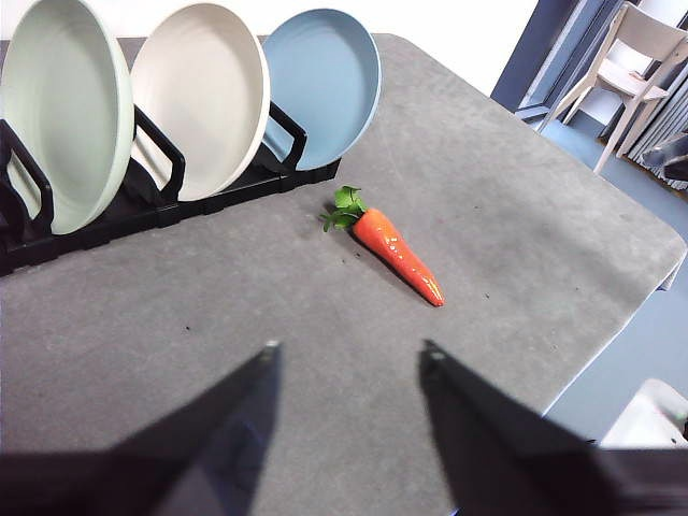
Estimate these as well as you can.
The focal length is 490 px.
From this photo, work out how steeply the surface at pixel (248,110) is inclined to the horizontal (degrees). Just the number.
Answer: 73
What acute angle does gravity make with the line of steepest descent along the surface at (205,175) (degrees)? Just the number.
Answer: 41
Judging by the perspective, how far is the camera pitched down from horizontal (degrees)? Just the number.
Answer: 42
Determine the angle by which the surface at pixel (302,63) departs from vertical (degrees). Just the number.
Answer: 31
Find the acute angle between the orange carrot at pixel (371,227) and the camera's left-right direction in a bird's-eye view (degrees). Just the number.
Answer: 48
